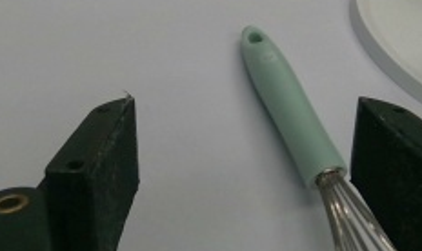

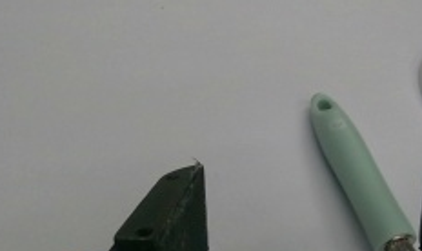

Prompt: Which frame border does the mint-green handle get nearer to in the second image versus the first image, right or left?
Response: right

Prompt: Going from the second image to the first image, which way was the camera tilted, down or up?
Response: down

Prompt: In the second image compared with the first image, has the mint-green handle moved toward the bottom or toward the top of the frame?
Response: toward the bottom

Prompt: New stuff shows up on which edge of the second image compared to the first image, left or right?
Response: left

